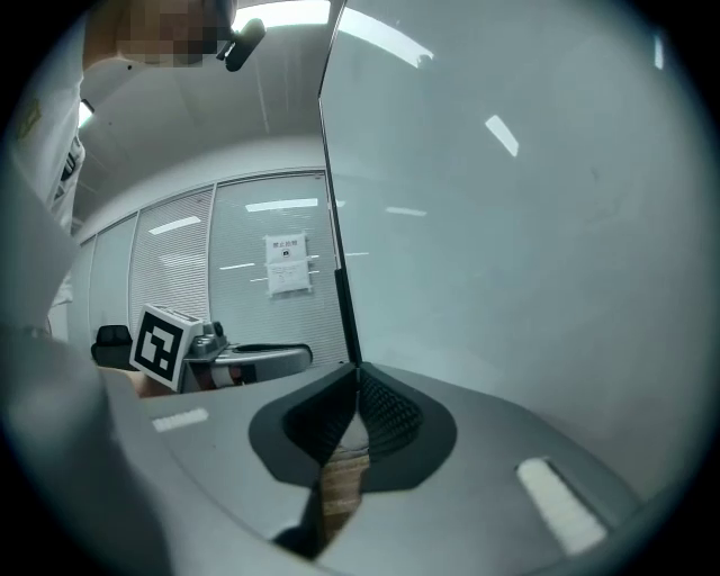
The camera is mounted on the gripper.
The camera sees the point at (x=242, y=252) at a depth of 114.8cm.
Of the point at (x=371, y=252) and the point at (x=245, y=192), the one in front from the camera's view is the point at (x=371, y=252).
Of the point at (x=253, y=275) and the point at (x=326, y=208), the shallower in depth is the point at (x=253, y=275).
